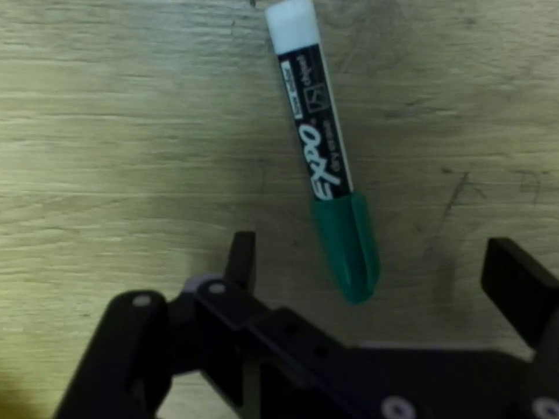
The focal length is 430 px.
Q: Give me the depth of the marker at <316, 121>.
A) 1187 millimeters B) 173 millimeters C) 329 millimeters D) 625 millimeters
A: B)
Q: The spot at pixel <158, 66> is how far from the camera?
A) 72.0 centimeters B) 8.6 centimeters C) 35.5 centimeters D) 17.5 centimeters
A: D)
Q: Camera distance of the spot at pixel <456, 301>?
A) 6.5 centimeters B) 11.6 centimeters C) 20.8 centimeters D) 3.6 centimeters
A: C)
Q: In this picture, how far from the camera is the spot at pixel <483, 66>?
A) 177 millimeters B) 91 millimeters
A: A)
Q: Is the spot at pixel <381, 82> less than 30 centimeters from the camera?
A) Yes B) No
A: A)
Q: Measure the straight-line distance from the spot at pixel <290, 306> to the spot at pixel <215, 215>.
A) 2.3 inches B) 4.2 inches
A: A)
